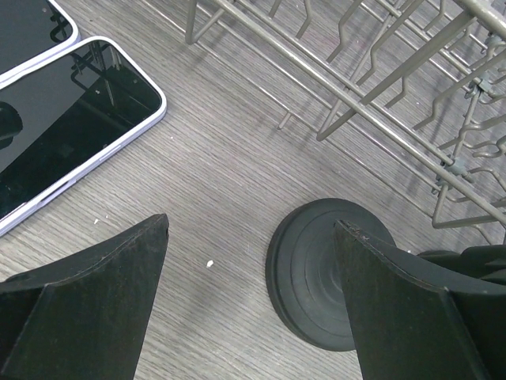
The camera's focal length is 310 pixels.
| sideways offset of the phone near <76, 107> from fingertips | left by 11.6 centimeters |
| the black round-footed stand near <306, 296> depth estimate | 22.5 centimeters |
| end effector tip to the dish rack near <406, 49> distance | 29.1 centimeters |
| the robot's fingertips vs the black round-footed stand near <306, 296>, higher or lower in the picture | higher |
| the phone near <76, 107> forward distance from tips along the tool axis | 9.0 centimeters |
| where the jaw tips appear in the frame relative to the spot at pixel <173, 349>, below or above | above |
